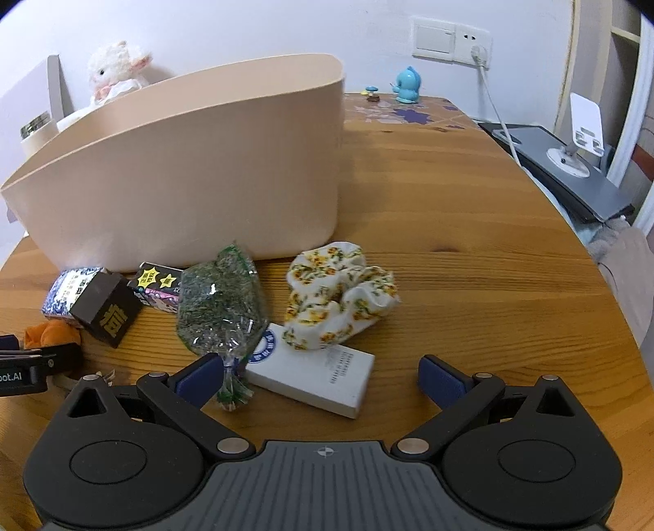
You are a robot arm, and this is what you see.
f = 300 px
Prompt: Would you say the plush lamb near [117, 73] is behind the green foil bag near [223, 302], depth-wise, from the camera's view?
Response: yes

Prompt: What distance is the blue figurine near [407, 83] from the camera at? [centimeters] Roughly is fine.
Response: 44

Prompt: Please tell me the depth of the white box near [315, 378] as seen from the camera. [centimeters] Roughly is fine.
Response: 14

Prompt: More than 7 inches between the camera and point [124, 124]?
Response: yes

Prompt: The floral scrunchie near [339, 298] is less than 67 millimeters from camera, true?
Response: no

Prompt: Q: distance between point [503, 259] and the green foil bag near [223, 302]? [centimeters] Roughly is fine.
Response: 20

